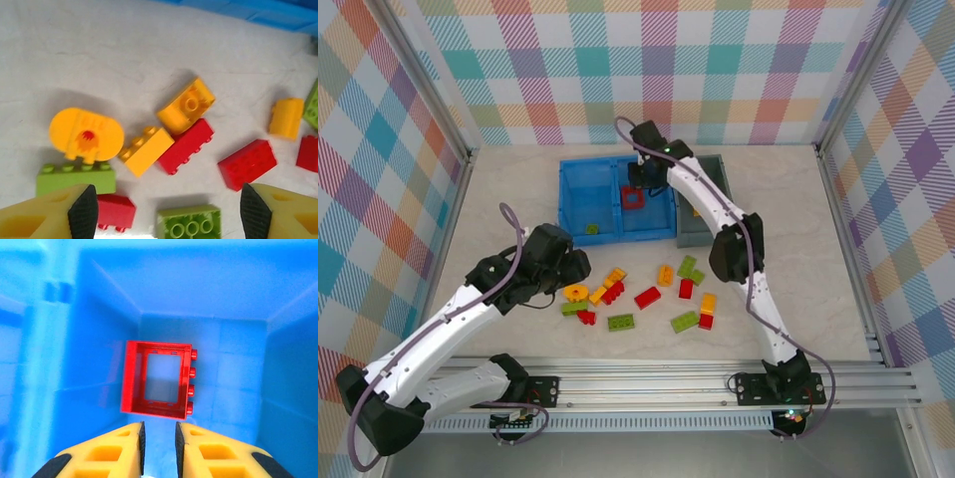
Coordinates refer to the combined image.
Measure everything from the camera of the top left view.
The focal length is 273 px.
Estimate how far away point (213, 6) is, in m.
0.279
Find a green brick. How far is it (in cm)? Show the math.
Pixel: (189, 226)
Endpoints: (155, 231), (221, 222)
Size in pixels = sqrt((221 - 155)^2 + (231 - 222)^2) = 67 px
Actual size ≈ 6.8 cm
Depth = focal length * actual size / size in pixels = 273 * 6.8 / 67 = 27.7 cm
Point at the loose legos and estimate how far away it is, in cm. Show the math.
Pixel: (248, 163)
Endpoints: (223, 179), (271, 150)
Size in pixels = sqrt((271 - 223)^2 + (179 - 150)^2) = 56 px
Actual size ≈ 6.6 cm
Depth = focal length * actual size / size in pixels = 273 * 6.6 / 56 = 32.2 cm
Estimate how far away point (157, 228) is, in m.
0.271
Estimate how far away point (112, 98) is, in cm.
27.2
